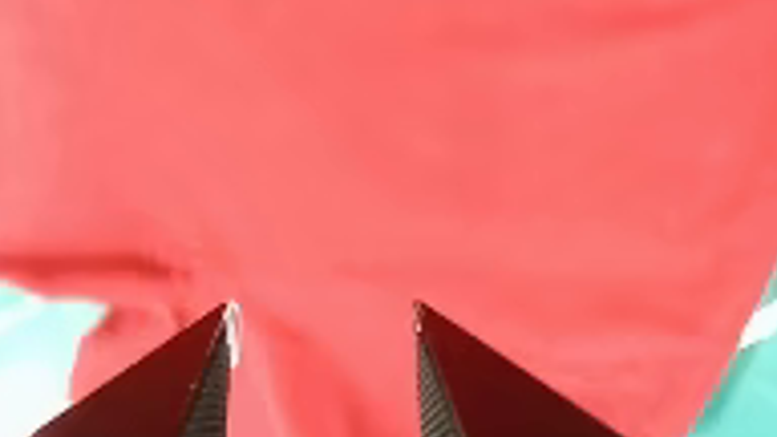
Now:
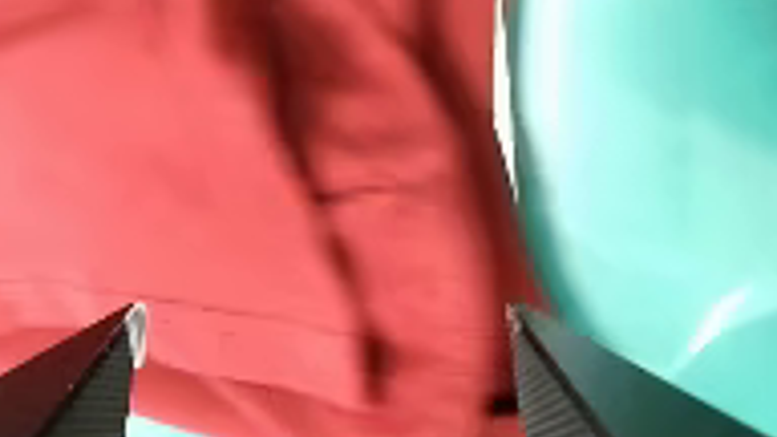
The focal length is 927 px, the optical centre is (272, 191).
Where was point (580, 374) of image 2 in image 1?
on the gripper
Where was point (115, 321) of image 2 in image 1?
on the gripper
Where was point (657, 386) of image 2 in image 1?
on the gripper
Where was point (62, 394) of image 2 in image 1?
on the gripper
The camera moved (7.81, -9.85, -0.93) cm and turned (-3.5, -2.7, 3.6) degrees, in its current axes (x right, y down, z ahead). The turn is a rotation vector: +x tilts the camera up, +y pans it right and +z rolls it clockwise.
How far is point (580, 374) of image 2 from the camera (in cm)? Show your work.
Match in image 1: it moves with the camera, so can't triangulate
Depth ≈ 13.5 cm
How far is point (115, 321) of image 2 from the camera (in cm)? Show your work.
Match in image 1: it moves with the camera, so can't triangulate
Depth ≈ 15.9 cm
